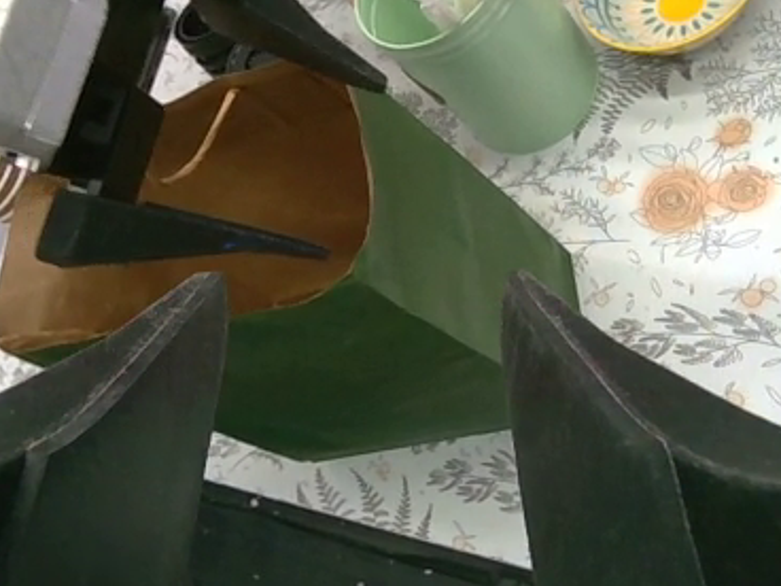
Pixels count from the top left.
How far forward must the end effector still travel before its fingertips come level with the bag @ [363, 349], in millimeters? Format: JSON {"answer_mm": 93}
